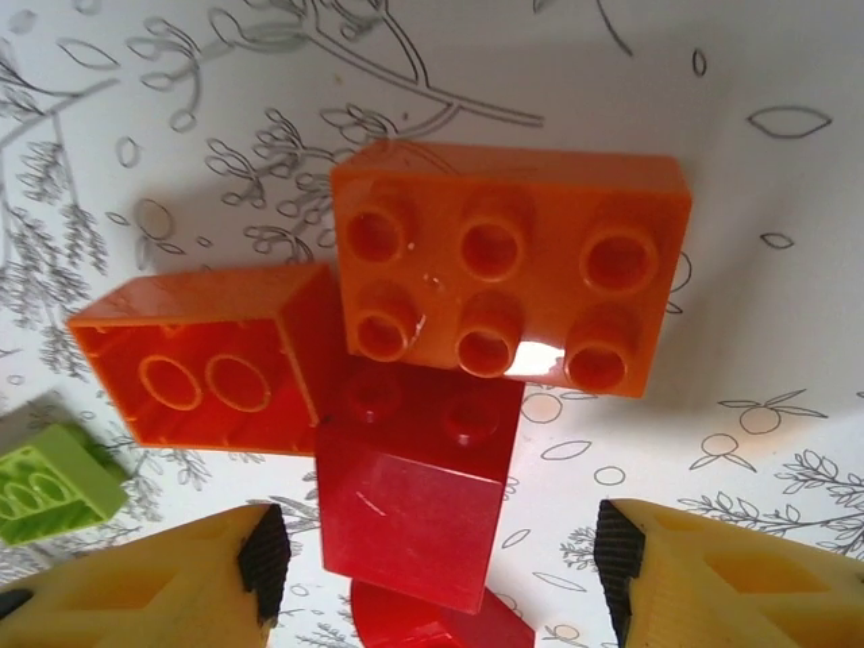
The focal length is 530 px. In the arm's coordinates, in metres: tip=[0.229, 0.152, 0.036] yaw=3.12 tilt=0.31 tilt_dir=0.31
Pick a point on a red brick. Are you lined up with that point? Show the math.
Red brick: at (412, 521)
Spot straight below the gripper: (442, 524)
Gap right in the image ≈ -0.004 m
Gap up in the image ≈ 0.004 m
Image right, in the arm's axes = (cos(yaw), sin(yaw)) = (cos(3.12), sin(3.12)) = (-1.000, 0.022)
Image up, in the arm's axes = (-sin(yaw), cos(yaw)) = (-0.022, -1.000)
Move = gap right × image right + gap up × image up = -0.004 × (-1.000, 0.022) + 0.004 × (-0.022, -1.000) = (0.004, -0.004) m
Goal = tip + move = (0.229, 0.152) + (0.004, -0.004) = (0.233, 0.148) m
Distance to move = √(0.004² + (-0.004)²) = 0.006 m
Lined up (within 0.02 m)? 0.006 < 0.02, so yes
